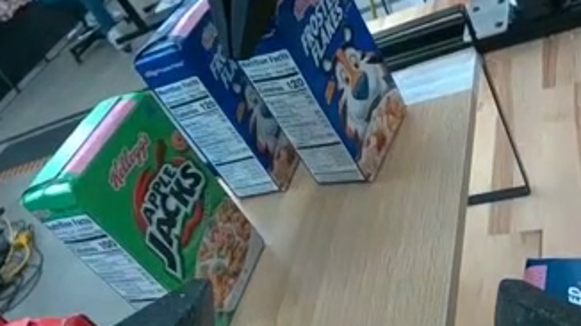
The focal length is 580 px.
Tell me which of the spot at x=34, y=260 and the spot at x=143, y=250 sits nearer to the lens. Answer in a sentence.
Between the spot at x=34, y=260 and the spot at x=143, y=250, the lens is nearest to the spot at x=143, y=250.
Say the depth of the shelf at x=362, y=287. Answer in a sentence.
The picture puts the shelf at x=362, y=287 at a depth of 11.4 inches.
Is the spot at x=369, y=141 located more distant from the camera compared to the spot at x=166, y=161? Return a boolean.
True
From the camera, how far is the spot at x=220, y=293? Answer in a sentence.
From the look of it, the spot at x=220, y=293 is 12.5 inches from the camera.
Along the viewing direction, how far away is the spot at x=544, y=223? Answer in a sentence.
In camera coordinates, the spot at x=544, y=223 has a depth of 17.4 inches.
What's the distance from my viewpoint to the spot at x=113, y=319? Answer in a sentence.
In camera coordinates, the spot at x=113, y=319 has a depth of 85.3 inches.
